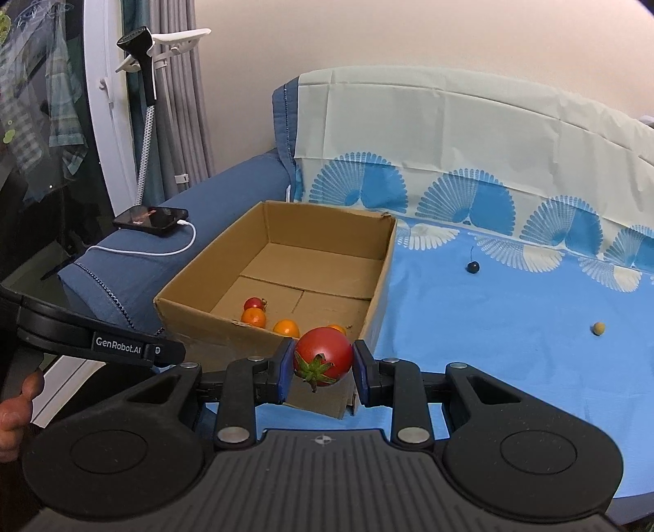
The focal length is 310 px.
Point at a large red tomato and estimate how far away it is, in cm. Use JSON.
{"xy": [323, 353], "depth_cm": 12.7}
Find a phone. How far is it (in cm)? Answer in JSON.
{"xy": [157, 220], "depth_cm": 47.8}
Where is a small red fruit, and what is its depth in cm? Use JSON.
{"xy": [255, 302], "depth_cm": 47.8}
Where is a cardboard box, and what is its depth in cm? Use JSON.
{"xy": [319, 263], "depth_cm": 60.9}
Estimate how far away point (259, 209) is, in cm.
61.2
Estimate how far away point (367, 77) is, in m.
0.677
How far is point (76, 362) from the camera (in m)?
0.879
